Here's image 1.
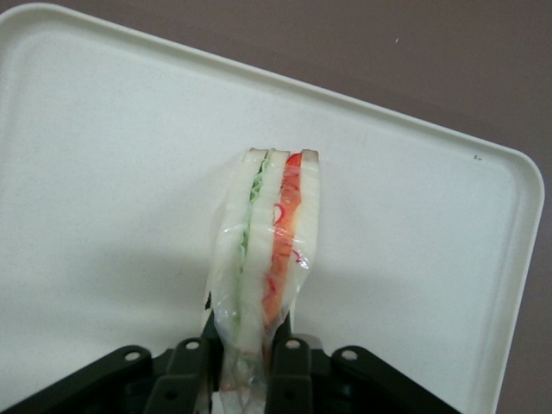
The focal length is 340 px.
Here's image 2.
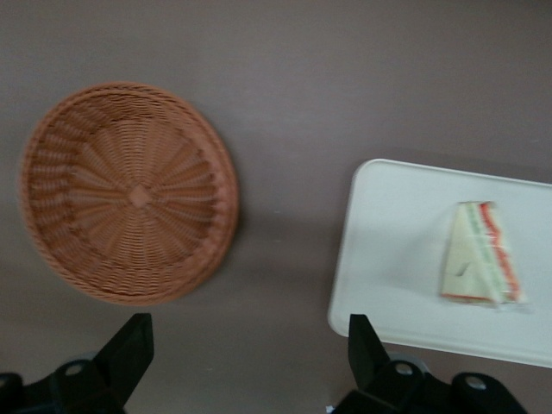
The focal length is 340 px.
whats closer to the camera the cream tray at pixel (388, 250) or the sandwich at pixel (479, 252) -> sandwich
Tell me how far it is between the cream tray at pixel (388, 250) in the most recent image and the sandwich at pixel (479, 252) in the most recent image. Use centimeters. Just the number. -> 11.5
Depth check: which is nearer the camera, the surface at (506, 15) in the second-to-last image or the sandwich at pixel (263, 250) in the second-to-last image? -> sandwich at pixel (263, 250) in the second-to-last image
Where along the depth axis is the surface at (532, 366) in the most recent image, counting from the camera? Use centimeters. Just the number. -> 50.1
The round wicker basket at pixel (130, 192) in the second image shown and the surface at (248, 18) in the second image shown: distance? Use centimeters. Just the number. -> 29.0
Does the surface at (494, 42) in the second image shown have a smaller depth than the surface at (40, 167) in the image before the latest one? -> no
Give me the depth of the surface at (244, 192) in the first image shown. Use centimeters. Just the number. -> 14.5
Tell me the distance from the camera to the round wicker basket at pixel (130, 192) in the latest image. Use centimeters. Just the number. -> 47.5
